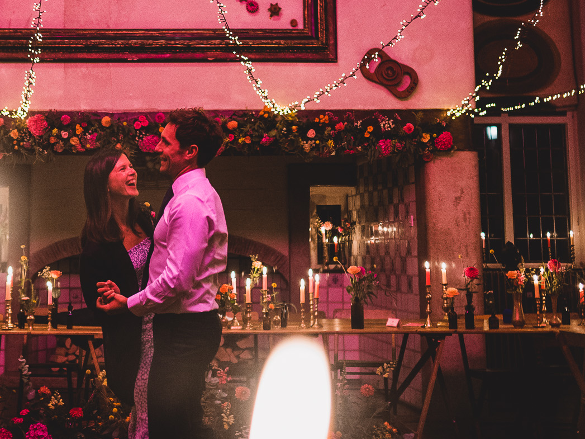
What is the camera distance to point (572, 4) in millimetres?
10227

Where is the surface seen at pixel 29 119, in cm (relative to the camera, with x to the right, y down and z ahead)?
(-218, -82, 675)

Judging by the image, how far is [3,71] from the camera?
6981 mm

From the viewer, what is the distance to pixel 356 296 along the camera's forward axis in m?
6.37

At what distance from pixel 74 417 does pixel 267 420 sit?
125 cm

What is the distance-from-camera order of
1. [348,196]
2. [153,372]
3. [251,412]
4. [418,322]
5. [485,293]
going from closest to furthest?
[153,372] → [251,412] → [418,322] → [485,293] → [348,196]

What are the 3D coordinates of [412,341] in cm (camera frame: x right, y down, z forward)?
(111, 115, 863)

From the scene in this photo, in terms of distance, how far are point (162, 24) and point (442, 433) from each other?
4004 millimetres

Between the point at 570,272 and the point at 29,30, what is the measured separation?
16.2ft

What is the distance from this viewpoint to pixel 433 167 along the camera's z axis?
7.65 m

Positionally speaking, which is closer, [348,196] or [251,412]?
[251,412]

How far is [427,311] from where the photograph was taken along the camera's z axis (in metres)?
7.07

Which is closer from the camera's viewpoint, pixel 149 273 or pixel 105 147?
pixel 149 273

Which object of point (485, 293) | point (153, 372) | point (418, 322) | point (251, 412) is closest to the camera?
point (153, 372)

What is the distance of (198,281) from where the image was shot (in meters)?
3.44

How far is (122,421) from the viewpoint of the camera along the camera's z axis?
5332 mm

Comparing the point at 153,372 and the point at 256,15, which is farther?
the point at 256,15

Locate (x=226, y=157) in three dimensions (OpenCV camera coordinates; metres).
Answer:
(-0.74, -0.69, 9.48)

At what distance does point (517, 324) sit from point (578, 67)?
4.54 metres

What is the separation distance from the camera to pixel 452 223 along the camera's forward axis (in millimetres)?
7698

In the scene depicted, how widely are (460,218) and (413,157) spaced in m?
0.64

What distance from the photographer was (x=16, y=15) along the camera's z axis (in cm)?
700

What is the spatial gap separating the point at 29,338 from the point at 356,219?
12.5 ft
